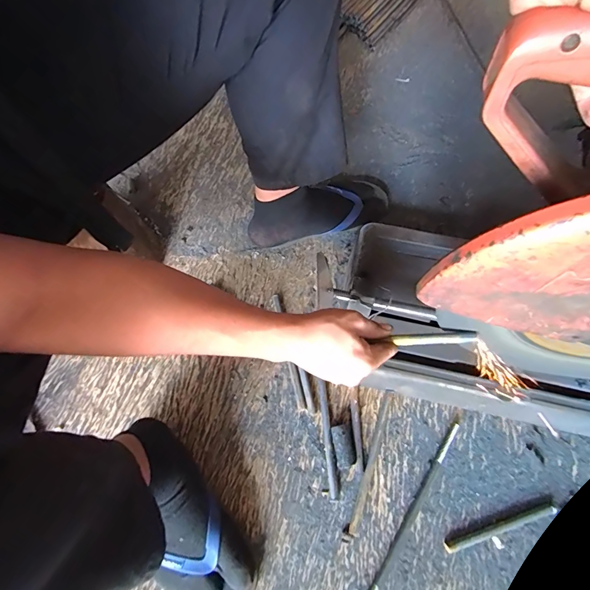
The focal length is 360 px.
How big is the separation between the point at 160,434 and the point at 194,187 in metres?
0.474

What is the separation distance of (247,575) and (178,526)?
10.6 centimetres

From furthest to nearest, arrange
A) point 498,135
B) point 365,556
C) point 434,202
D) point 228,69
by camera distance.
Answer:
point 434,202 → point 365,556 → point 228,69 → point 498,135

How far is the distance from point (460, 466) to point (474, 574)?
127mm

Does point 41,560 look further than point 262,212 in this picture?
No

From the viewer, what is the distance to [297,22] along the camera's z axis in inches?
14.46

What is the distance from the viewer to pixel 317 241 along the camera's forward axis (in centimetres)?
68.0

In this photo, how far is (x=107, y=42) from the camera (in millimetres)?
361

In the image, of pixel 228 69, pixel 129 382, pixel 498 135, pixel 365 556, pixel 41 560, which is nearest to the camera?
pixel 41 560

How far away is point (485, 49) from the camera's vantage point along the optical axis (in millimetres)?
854

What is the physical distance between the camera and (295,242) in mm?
674

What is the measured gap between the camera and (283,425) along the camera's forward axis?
0.546 metres

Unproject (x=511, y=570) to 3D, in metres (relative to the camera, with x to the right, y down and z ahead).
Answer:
(0.281, 0.358, 0.472)

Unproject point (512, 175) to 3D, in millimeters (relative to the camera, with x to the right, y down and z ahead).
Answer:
(425, -232, 707)

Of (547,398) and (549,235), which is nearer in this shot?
(549,235)

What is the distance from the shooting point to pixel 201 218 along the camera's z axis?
2.305 feet

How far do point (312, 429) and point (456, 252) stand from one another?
0.370 m

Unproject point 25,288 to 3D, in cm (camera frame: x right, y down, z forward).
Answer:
(-17.4, -0.4, 23.5)

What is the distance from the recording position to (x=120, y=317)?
0.273m

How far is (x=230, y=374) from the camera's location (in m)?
0.579

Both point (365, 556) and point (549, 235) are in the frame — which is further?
point (365, 556)

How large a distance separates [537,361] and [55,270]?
496 mm

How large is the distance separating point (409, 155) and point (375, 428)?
0.549 metres
